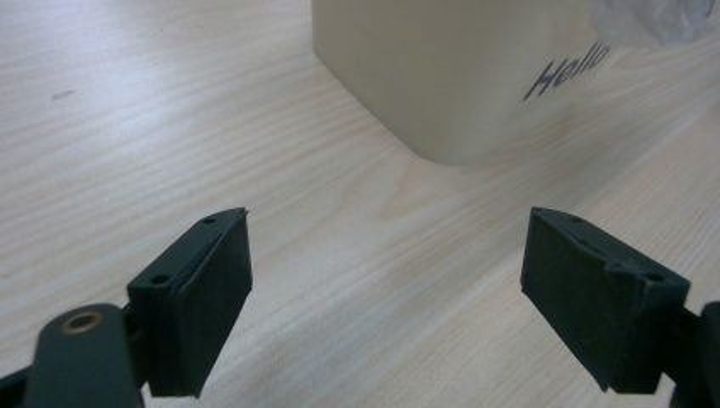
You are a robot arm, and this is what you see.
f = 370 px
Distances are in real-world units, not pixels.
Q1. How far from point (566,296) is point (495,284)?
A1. 8.0 cm.

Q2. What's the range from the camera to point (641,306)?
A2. 6.3 cm.

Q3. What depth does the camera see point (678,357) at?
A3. 6.2 cm.

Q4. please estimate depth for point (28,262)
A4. 13.9 cm.

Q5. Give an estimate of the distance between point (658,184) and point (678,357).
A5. 19.4 cm.

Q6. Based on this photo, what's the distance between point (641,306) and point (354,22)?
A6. 17.5 cm.

